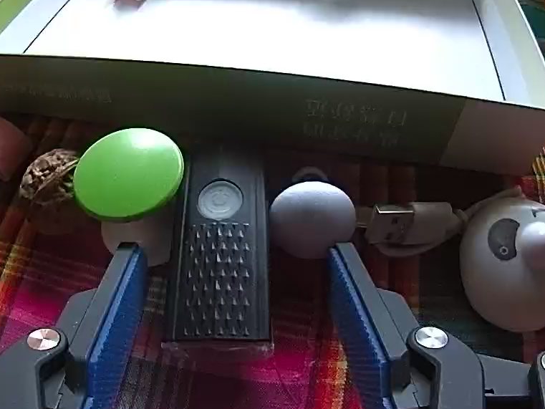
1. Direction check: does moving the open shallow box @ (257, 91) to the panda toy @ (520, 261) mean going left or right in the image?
right
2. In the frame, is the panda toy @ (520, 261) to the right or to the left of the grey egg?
right
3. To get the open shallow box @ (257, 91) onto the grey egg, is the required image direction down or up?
down
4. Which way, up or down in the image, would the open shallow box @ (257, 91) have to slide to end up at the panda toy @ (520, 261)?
down
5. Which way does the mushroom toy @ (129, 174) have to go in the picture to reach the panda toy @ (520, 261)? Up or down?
down
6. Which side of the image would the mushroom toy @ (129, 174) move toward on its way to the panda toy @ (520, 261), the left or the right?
right
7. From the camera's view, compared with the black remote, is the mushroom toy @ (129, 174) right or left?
left
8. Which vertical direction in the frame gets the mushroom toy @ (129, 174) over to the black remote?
down
